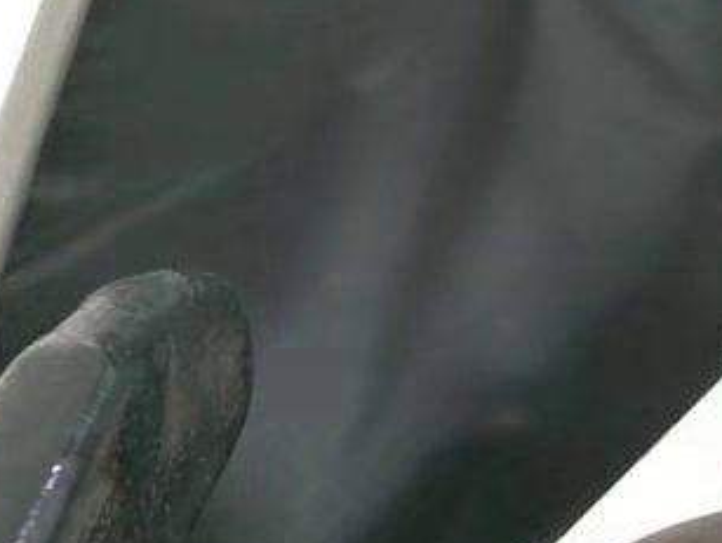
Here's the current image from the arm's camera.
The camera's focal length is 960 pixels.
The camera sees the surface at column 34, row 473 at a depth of 0.064 m.
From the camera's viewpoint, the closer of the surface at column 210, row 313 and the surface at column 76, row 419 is the surface at column 76, row 419.
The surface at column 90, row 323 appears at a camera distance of 0.080 m.
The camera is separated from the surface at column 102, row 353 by 0.073 m.
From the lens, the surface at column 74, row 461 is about 0.065 m away.
